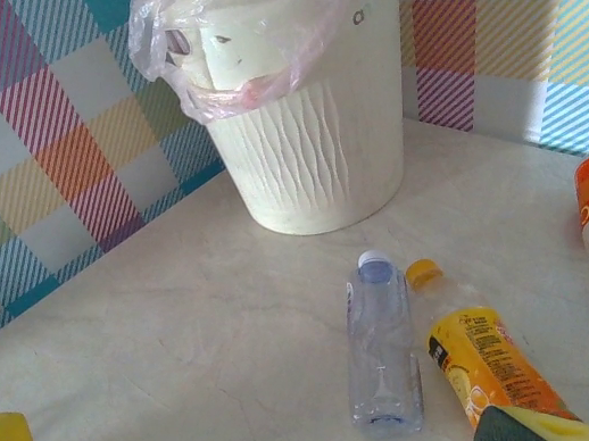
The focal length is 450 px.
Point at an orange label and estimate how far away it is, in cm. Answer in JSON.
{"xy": [487, 371], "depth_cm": 31.1}
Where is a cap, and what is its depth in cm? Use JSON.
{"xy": [424, 269], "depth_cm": 40.9}
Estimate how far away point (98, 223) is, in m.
0.731
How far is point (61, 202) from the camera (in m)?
0.683
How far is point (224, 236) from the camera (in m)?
0.620
